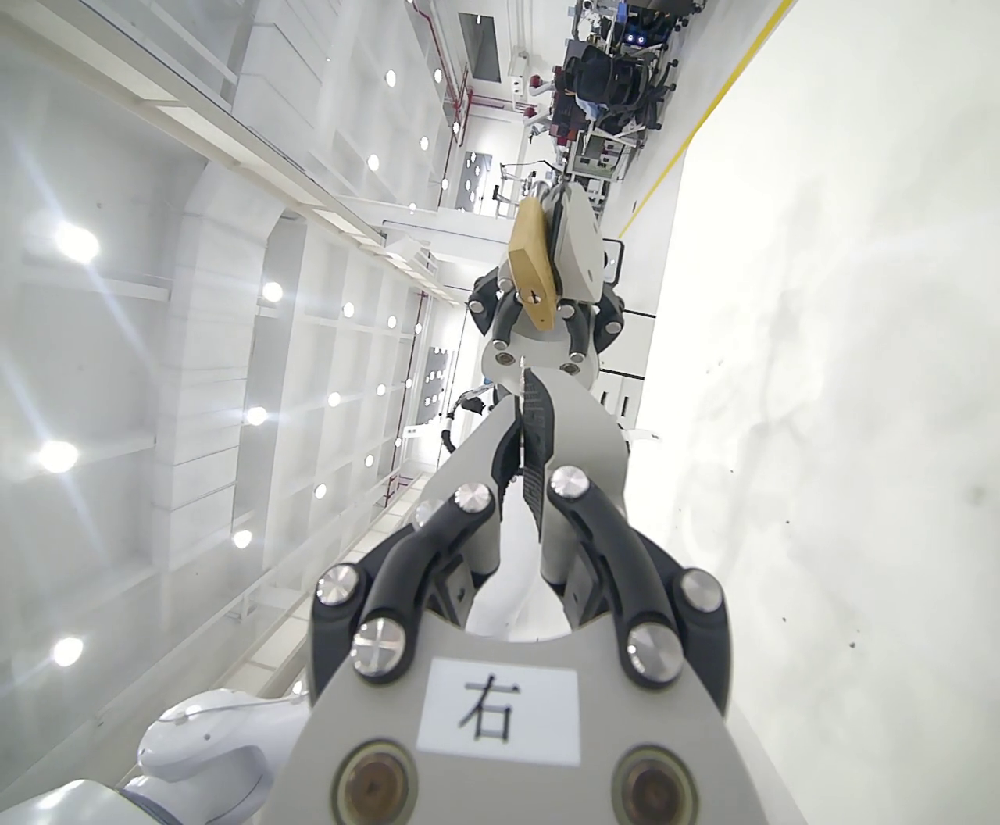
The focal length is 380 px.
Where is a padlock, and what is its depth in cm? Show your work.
Position in the image: (533, 262)
Edge pixels: (509, 267), (549, 260)
Apparent size = √((549 - 509)² + (267 - 260)²) = 41 px
Actual size ≈ 2.1 cm
Distance from the camera = focal length · actual size / apparent size = 380 · 2.1 / 41 = 19.5 cm
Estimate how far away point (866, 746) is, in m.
0.164
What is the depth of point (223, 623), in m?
4.324
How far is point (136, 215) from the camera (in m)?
2.785
